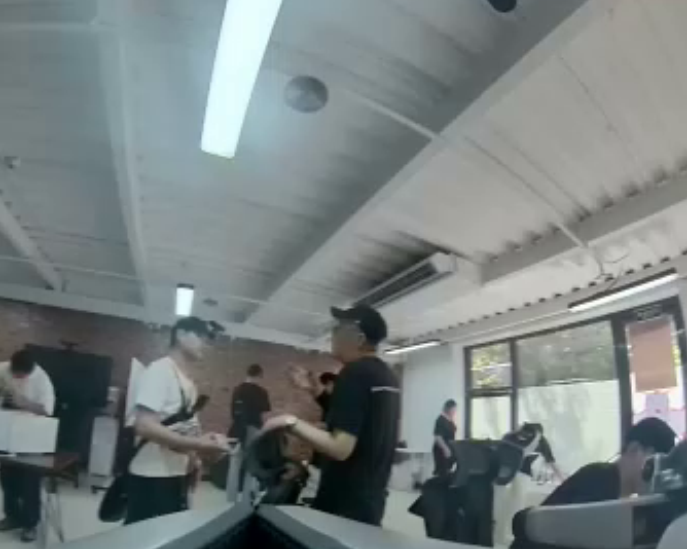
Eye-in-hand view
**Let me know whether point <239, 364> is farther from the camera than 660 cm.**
No.

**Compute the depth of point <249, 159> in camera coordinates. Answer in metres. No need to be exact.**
2.11 m.

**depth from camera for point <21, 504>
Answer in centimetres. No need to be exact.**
102 cm.

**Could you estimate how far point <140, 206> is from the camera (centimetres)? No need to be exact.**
243 cm.

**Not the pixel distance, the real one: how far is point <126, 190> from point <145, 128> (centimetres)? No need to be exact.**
49 cm.

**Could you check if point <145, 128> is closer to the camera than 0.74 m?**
No.

